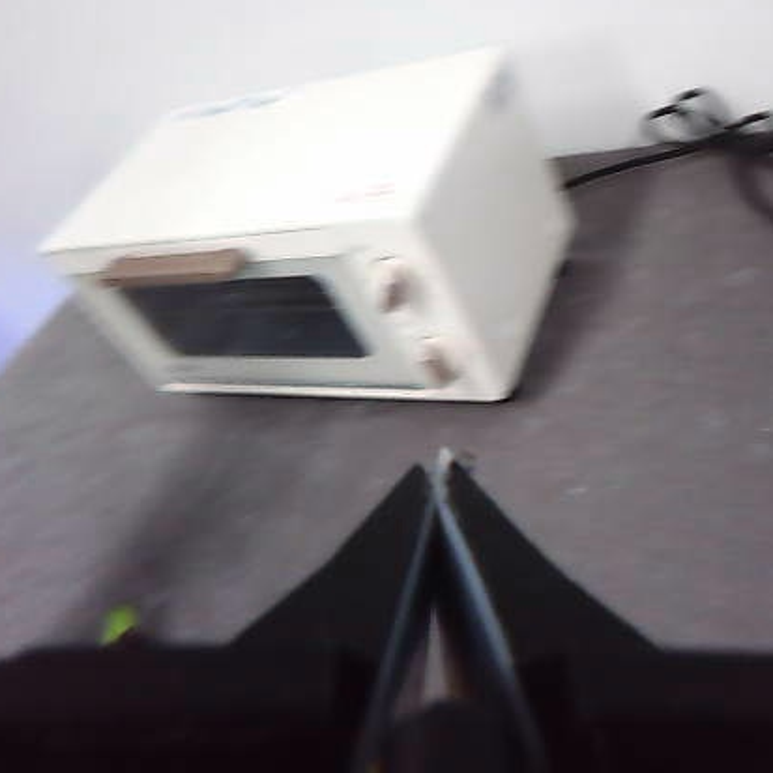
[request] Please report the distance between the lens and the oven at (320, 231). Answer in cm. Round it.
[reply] 54 cm.
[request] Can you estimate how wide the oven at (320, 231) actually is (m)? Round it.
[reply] 0.26 m.
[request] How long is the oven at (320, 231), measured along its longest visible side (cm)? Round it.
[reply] 42 cm.
